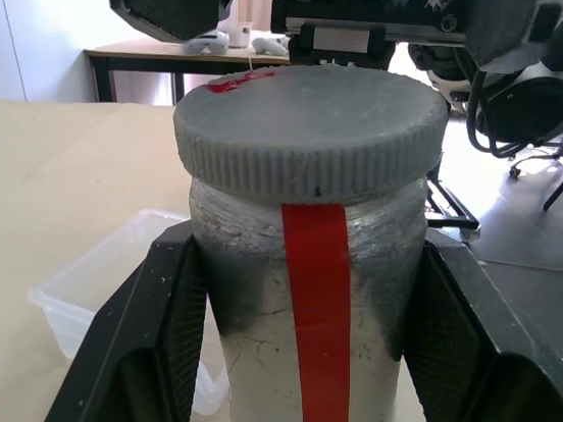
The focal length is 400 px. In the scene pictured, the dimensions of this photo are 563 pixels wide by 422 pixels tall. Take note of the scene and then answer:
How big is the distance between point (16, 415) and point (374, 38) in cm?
22.4

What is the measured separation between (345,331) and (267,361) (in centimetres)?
1.7

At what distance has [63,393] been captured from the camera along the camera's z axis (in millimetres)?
57

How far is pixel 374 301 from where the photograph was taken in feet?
0.23

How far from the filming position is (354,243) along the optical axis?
0.06 meters

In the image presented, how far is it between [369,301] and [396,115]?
3.1 cm

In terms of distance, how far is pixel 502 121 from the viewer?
32.0 cm

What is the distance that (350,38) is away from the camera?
5.38 inches

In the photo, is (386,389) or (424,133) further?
(386,389)

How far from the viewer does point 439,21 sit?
0.13m

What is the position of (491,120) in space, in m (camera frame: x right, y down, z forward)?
(0.167, -0.072, 0.323)

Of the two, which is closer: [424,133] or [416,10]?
[424,133]

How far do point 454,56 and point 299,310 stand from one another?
0.893 feet

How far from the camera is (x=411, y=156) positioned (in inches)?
2.44

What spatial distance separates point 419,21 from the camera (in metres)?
0.13

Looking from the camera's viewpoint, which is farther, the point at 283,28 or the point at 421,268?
the point at 283,28

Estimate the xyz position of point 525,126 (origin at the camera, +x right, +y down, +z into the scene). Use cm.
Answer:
(19.0, -6.6, 31.5)

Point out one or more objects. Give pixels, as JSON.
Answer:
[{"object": "lid", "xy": [310, 119]}, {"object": "box", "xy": [111, 283]}]
